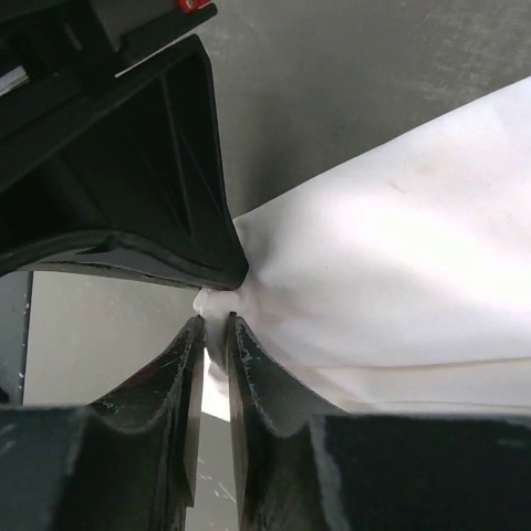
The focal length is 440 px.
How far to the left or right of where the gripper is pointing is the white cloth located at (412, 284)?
2.3 in to the right

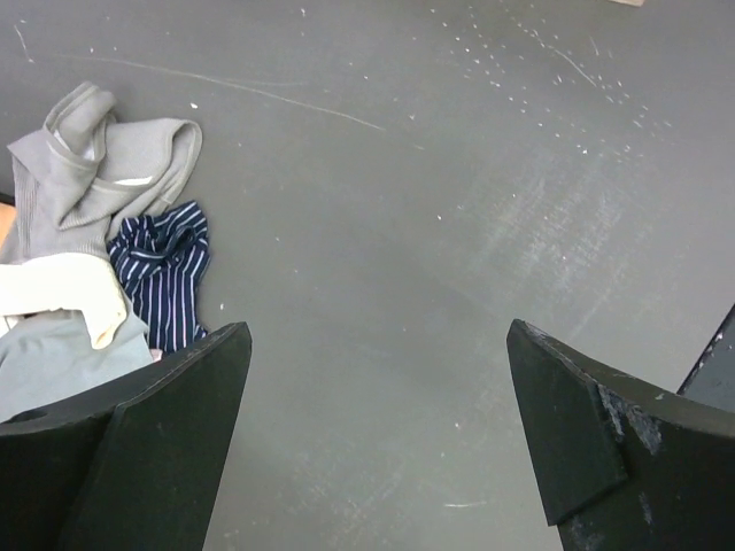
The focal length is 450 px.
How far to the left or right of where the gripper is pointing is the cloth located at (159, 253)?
5.7 in to the left

